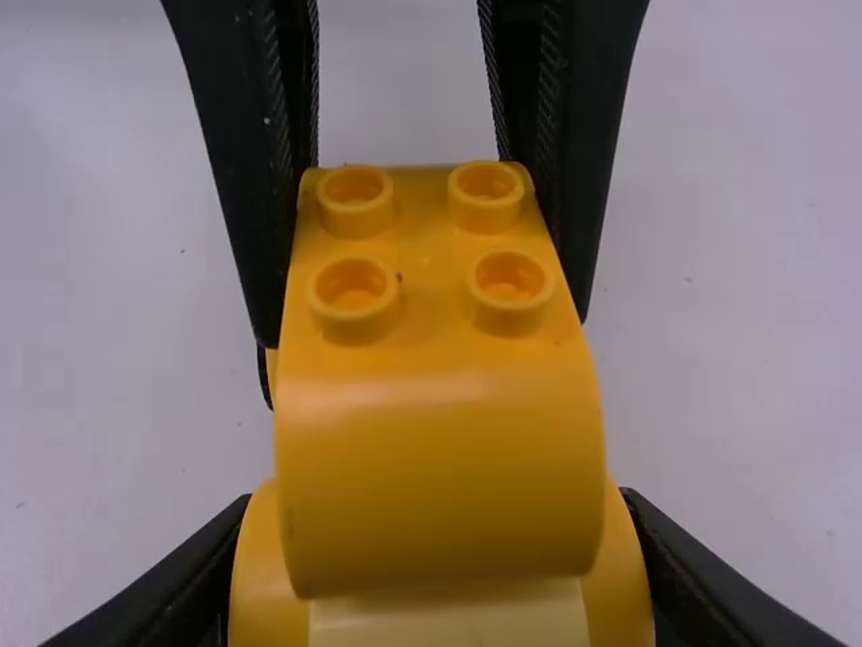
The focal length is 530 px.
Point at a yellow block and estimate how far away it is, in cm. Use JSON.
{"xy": [441, 454], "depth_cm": 5.4}
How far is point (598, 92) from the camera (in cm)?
6.3
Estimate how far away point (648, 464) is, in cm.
11.4
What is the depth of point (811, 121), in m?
0.193
